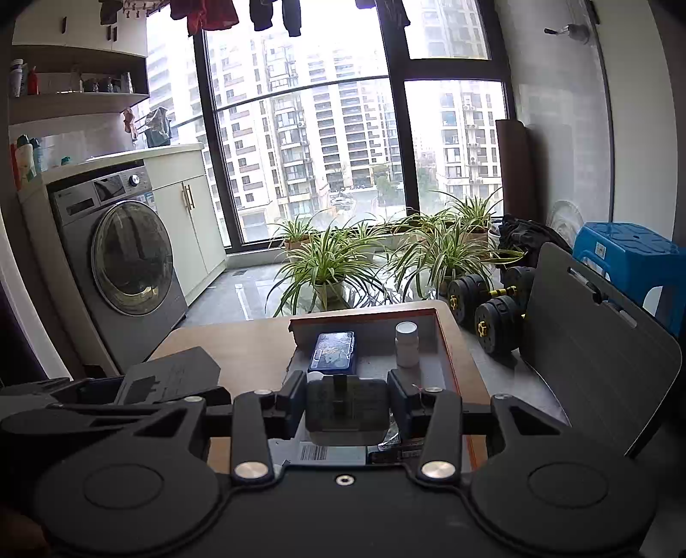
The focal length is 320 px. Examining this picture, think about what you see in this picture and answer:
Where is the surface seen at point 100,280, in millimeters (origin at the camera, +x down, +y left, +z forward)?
(-78, 913, 929)

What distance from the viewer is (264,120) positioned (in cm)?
174.0

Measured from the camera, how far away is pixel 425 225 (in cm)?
143.7

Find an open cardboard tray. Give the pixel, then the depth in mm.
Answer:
(443, 349), 397 mm

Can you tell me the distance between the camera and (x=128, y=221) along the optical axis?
107.5 cm

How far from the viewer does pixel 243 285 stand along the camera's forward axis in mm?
1835

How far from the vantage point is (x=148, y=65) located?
148.1cm

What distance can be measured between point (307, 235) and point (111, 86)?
159.6 cm

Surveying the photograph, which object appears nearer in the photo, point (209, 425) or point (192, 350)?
point (209, 425)

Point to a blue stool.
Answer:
[630,266]

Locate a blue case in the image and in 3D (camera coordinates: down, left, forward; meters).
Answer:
(332, 352), at (0.069, 0.018, 0.431)

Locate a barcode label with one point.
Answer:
(321, 453)

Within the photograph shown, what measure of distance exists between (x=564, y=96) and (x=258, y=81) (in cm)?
173.2

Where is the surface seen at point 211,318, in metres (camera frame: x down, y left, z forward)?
(0.084, 0.677, 1.515)

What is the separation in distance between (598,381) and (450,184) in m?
1.572

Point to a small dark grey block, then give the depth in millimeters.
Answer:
(345, 408), 120 millimeters

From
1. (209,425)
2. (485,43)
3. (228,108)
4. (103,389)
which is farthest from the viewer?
(228,108)

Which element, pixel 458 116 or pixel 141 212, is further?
pixel 458 116

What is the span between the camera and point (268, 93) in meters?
1.652

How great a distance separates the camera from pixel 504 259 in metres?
1.207

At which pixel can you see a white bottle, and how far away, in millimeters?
(406,344), 412 millimeters

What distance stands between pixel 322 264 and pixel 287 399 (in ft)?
3.999

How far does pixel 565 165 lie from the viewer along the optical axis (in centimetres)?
115.8
